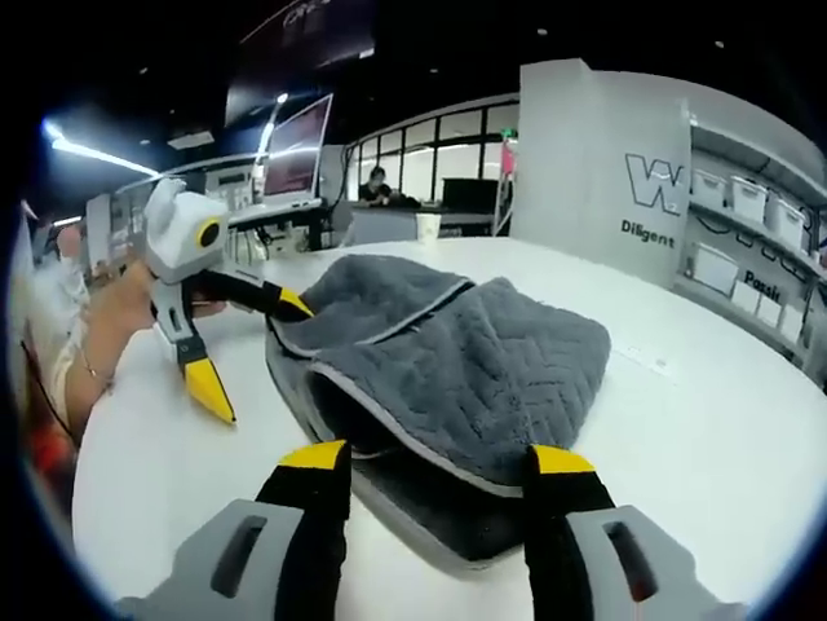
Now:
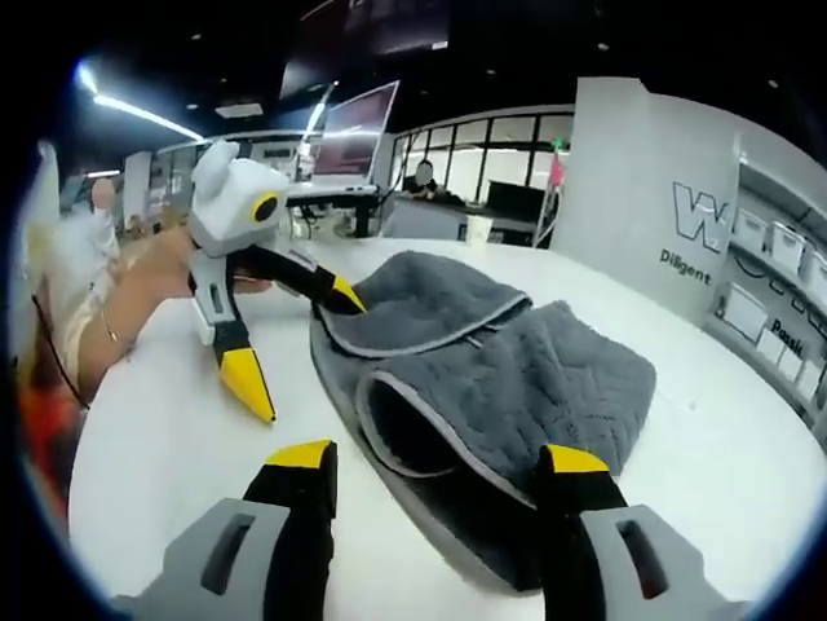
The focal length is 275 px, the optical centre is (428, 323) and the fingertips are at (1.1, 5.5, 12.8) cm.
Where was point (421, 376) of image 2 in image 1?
[360, 366]
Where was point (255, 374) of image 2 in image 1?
[214, 381]
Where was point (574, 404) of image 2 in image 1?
[515, 375]
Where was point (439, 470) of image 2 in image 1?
[379, 450]
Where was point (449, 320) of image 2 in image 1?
[391, 312]
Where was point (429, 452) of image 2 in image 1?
[369, 435]
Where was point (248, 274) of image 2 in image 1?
[204, 298]
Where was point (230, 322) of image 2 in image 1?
[189, 338]
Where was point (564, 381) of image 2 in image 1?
[502, 354]
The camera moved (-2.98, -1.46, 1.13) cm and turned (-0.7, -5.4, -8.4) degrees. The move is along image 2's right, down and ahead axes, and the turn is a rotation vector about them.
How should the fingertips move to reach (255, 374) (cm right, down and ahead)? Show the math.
Same point in image 1: (214, 381)
Lens distortion: too large to triangulate
Estimated depth ≈ 14.5 cm
Right of the camera ≈ -10.8 cm
Down from the camera ≈ 3.2 cm
From the fingertips = (right, down, depth) - fingertips = (-10.8, 3.2, 14.5) - (1.1, 5.5, 12.8) = (-11.9, -2.3, 1.7) cm
Between the fingers? no
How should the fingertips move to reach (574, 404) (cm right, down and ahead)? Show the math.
Same point in image 1: (515, 375)
Lens distortion: too large to triangulate
Estimated depth ≈ 16.3 cm
Right of the camera ≈ 10.0 cm
Down from the camera ≈ 5.5 cm
From the fingertips = (right, down, depth) - fingertips = (10.0, 5.5, 16.3) - (1.1, 5.5, 12.8) = (8.9, 0.0, 3.5) cm
Between the fingers? no
